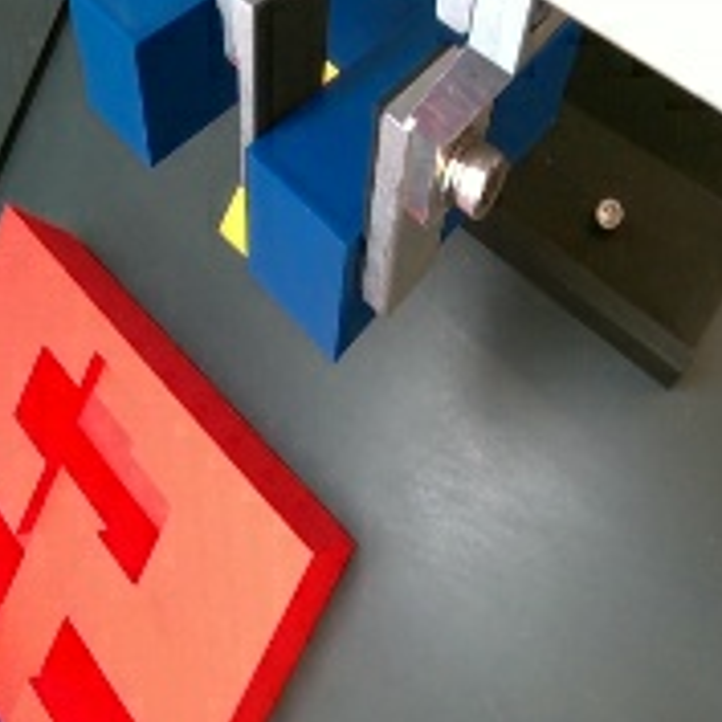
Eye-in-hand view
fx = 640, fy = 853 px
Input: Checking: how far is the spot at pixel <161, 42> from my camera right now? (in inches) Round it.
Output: 7
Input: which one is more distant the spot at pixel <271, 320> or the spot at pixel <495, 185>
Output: spot at pixel <271, 320>
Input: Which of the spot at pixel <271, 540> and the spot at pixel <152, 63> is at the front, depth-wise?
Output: spot at pixel <152, 63>
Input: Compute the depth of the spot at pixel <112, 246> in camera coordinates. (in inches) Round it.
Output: 15
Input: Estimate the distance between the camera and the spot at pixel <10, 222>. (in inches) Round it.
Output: 13
